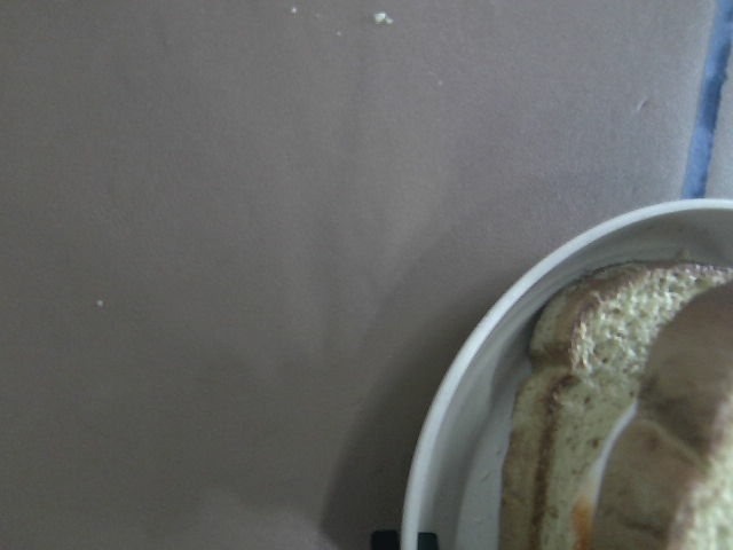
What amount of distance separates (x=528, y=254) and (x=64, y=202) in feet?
0.434

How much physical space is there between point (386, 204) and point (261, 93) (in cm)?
4.6

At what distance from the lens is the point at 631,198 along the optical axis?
18.0 cm

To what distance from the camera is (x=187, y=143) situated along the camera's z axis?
139 mm

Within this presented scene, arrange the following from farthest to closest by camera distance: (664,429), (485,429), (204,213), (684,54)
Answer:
(684,54), (485,429), (204,213), (664,429)

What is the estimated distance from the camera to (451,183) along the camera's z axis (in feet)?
0.528

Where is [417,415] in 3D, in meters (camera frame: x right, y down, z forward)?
(0.015, 0.042, 0.162)

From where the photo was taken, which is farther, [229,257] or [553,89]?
[553,89]

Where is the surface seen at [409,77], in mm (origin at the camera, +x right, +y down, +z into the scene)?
(12, -58, 155)

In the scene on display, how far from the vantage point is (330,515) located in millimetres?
156

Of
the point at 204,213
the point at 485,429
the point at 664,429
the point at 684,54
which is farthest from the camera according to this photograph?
the point at 684,54

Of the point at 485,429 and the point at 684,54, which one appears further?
the point at 684,54

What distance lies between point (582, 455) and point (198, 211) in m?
0.116

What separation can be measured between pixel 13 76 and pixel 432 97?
109 millimetres

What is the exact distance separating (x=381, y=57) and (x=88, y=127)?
0.264 feet

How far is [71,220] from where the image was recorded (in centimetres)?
13.3

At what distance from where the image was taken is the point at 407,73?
0.508 feet

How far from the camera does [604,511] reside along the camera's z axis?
4.80 inches

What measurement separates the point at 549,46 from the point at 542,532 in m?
0.142

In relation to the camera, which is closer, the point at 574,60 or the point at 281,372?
the point at 281,372

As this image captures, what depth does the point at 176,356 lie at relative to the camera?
0.142 meters

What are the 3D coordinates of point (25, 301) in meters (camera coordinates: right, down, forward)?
(-0.084, 0.006, 0.131)

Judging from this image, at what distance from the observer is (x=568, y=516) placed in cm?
12.9
